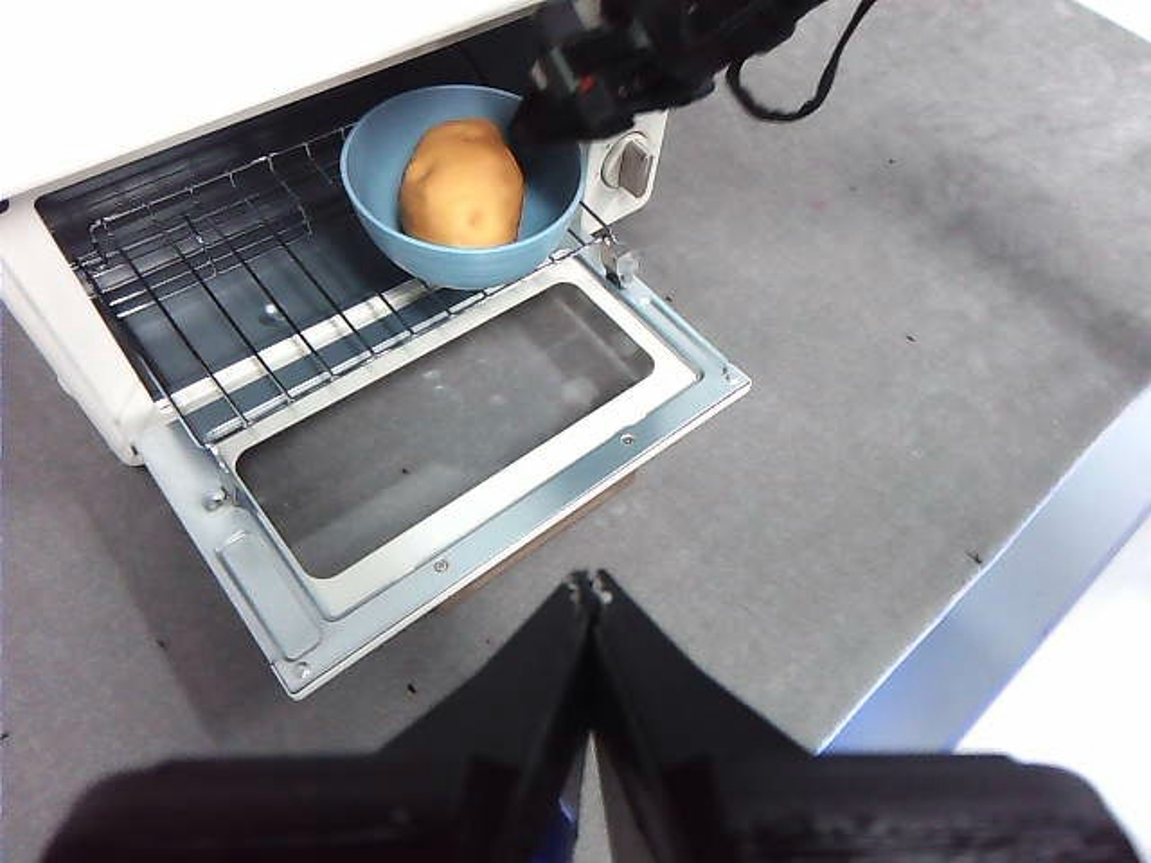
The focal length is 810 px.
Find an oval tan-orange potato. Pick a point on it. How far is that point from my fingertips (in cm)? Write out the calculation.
Where the fingertips would meet: at (594, 628), depth ≈ 12.3 cm
Oval tan-orange potato: at (463, 182), depth ≈ 40.2 cm
Forward = object depth - fingertip depth = 40.2 - 12.3 = 27.9 cm
Right of the fingertips ≈ -6.3 cm
Down from the fingertips ≈ -15.3 cm
Distance = √(forward² + right² + down²) = √(27.9² + (-6.3)² + (-15.3)²) = 32.4 cm
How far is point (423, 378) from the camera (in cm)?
50.9
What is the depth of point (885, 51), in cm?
75.0
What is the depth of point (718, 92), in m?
0.696
